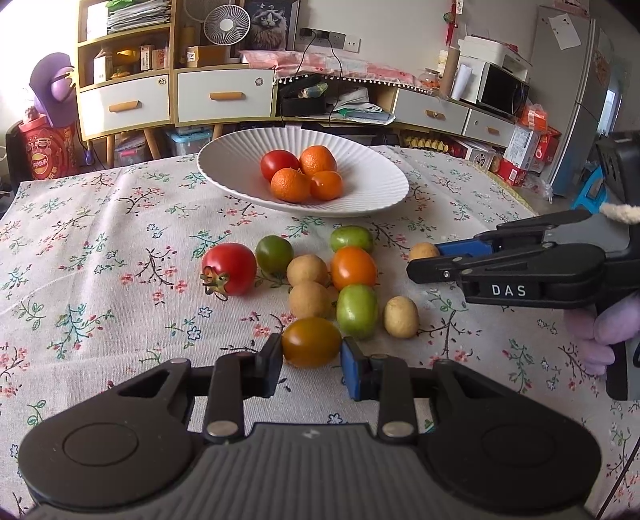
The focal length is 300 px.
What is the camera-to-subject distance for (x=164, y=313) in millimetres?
177

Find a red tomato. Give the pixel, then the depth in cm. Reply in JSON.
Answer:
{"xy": [229, 269], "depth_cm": 18.0}

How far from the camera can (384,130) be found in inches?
48.23

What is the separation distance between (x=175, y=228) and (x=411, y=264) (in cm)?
19.5

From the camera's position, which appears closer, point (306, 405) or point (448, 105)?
point (306, 405)

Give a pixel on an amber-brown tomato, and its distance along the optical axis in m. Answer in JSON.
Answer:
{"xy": [311, 342], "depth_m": 0.140}

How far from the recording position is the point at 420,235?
0.897 ft

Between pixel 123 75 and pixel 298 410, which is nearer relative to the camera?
pixel 298 410

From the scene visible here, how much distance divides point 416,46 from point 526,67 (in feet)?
2.23

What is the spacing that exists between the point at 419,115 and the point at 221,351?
1.41m

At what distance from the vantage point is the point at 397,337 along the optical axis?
0.604 feet

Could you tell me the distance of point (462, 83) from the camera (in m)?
1.13

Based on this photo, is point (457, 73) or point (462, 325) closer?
point (462, 325)

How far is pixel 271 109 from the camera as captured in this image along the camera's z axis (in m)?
1.02

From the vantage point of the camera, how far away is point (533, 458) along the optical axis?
4.1 cm

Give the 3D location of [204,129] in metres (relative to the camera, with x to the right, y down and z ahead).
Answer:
(-0.427, -0.578, 1.042)

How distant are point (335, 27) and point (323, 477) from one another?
156.1cm

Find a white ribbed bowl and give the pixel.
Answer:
(360, 200)

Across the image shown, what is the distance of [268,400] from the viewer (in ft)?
0.48

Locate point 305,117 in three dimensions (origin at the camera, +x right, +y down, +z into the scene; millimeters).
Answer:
(-22, -620, 1070)
